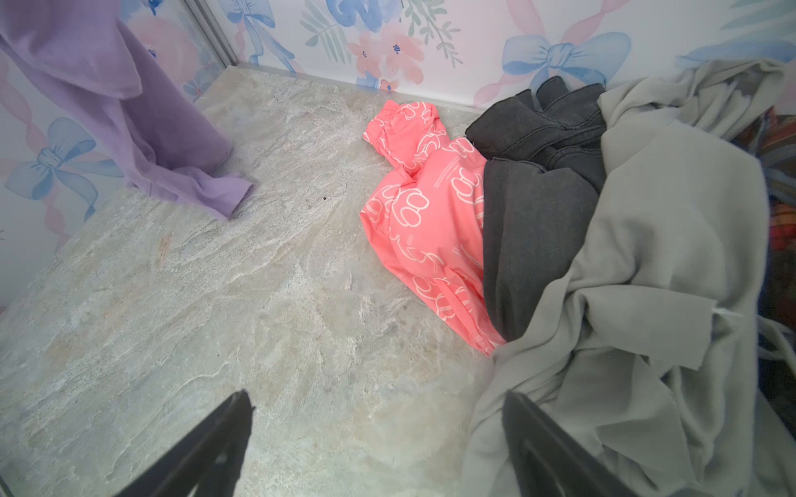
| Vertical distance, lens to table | 33.4 cm |
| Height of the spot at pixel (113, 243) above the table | 0.0 cm |
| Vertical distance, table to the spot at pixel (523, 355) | 8.2 cm |
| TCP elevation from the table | 22.9 cm |
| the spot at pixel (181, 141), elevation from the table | 6.3 cm |
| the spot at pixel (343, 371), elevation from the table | 0.0 cm |
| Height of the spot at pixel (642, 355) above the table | 12.1 cm |
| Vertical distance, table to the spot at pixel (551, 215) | 11.8 cm |
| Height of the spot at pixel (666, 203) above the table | 17.2 cm |
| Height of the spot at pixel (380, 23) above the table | 9.0 cm |
